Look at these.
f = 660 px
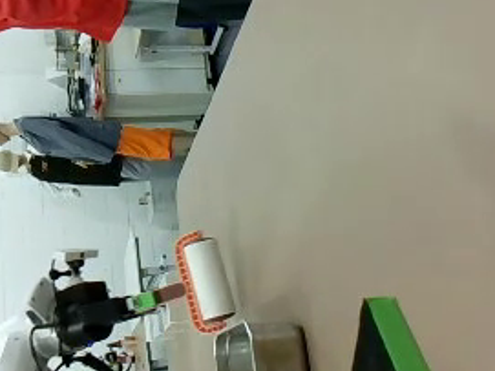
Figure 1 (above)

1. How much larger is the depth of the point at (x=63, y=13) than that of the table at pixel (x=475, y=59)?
About 207.6 centimeters
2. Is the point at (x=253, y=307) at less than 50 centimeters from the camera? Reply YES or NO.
NO
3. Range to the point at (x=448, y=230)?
About 38.2 centimeters
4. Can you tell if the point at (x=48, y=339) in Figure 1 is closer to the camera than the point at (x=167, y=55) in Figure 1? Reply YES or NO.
YES
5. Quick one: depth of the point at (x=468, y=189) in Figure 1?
About 36.0 centimeters
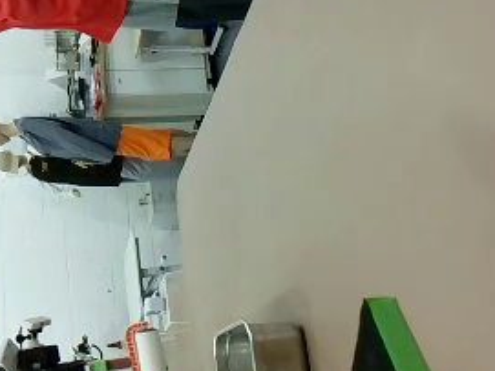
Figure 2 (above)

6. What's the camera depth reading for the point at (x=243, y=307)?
About 85.3 centimeters
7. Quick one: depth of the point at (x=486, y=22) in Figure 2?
About 32.9 centimeters
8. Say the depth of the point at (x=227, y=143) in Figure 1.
About 88.7 centimeters
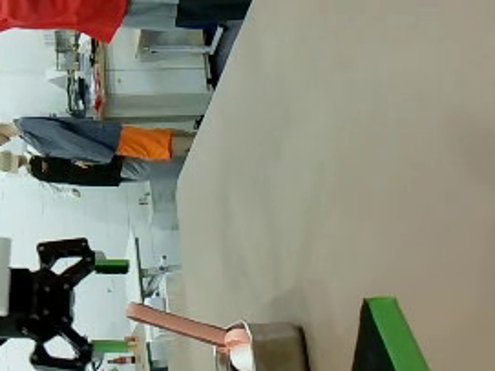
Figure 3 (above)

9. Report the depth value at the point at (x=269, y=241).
About 73.1 centimeters
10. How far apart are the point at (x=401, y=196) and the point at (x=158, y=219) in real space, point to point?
About 524.5 centimeters
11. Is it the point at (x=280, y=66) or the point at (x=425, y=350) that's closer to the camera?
The point at (x=425, y=350)
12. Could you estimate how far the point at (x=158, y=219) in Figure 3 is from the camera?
About 560.5 centimeters
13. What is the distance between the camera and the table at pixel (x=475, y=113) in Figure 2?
About 34.8 centimeters
